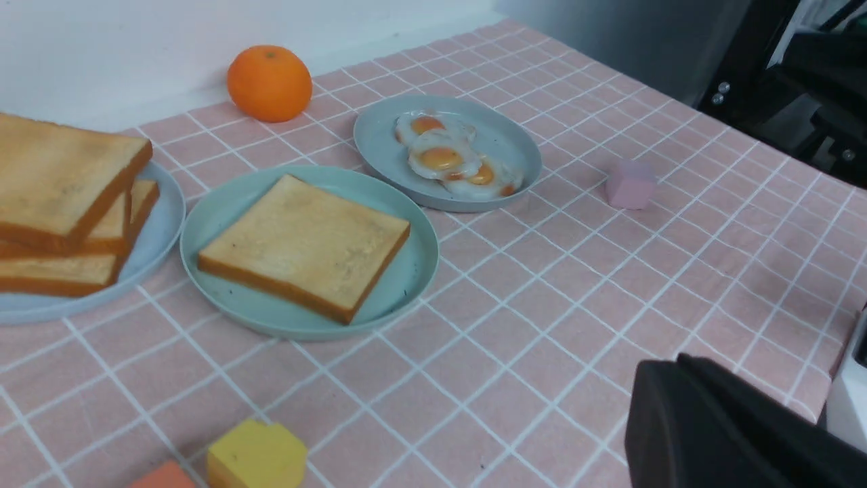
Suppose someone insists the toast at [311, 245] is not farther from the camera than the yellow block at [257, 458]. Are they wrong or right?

wrong

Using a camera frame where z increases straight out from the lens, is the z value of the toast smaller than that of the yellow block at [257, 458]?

no

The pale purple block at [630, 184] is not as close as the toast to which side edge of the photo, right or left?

left

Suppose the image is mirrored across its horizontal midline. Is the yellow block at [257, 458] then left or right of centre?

left

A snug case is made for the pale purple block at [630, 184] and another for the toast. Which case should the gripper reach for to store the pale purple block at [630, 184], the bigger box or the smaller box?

the smaller box

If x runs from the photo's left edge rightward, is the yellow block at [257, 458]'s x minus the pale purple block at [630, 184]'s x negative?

yes

